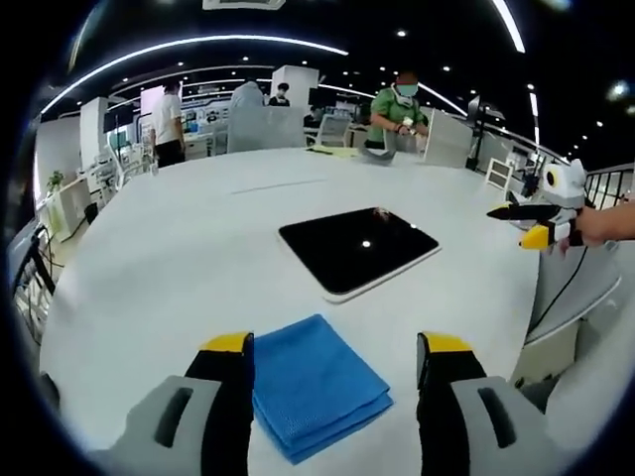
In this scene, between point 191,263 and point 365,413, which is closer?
point 365,413

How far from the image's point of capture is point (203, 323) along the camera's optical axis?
6.69 inches

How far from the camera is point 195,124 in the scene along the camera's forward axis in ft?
14.068

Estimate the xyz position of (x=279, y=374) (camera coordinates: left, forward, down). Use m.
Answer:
(0.038, 0.132, 0.098)

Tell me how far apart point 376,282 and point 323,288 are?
0.064 metres

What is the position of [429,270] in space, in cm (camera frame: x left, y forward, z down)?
(-14.1, 27.5, 3.9)

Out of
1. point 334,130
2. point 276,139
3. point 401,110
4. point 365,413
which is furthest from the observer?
point 334,130

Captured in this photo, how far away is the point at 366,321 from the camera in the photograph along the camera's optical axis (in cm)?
19.8

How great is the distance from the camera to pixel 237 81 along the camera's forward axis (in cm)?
452.7

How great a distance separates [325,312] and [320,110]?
177.73 inches

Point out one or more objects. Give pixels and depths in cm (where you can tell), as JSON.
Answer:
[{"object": "dark rectangular mirror", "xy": [359, 248]}, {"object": "blue folded cleaning cloth", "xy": [316, 385], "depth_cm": 12.7}, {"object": "white table", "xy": [179, 248], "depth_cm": 26.0}]

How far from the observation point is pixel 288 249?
282 millimetres

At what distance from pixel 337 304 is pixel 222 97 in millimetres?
7046

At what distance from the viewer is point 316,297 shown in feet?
0.720

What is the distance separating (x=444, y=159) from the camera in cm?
118.2

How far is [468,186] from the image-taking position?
82.0cm

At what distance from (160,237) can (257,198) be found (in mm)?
221

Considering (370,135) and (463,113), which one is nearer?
(370,135)
